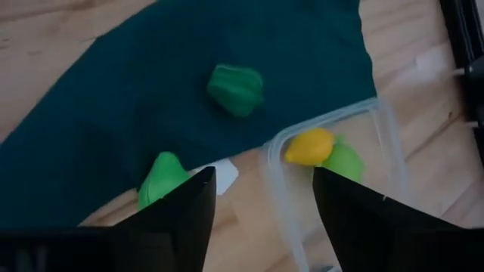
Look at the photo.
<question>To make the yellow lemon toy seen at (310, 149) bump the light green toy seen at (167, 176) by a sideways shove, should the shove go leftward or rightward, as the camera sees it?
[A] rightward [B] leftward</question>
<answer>B</answer>
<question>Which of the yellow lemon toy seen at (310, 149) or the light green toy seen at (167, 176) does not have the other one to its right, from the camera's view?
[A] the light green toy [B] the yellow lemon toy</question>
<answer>B</answer>
